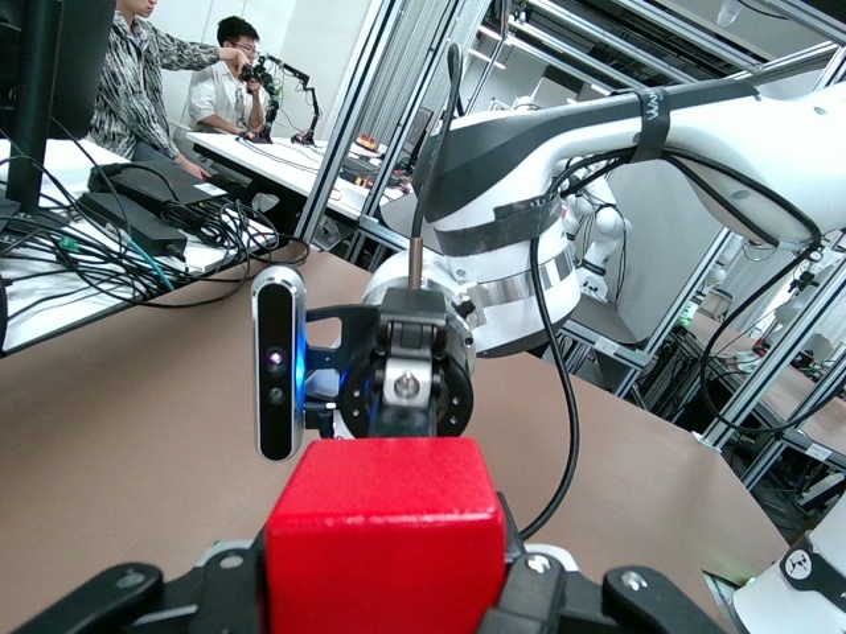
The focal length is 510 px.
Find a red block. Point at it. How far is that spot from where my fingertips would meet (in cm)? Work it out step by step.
Where the fingertips would meet: at (394, 516), depth ≈ 16.4 cm
Red block: at (386, 534), depth ≈ 10.9 cm
Ahead = object depth - fingertip depth = 10.9 - 16.4 = -5.5 cm
Right of the fingertips ≈ 0.2 cm
Down from the fingertips ≈ -1.7 cm
Total distance = sqrt(ahead^2 + right^2 + down^2) = sqrt((-5.5)^2 + 0.2^2 + (-1.7)^2) = 5.8 cm
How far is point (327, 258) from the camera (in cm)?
129.5
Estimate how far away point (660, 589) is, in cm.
10.4
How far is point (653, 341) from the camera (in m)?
2.179
